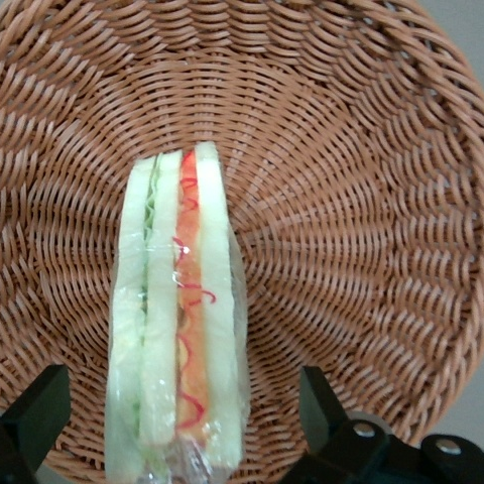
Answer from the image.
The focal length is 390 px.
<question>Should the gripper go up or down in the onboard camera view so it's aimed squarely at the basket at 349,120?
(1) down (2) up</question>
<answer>2</answer>
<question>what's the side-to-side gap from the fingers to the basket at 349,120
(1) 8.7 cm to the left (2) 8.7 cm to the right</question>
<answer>2</answer>
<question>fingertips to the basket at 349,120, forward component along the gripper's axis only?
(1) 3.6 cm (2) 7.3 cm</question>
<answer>2</answer>
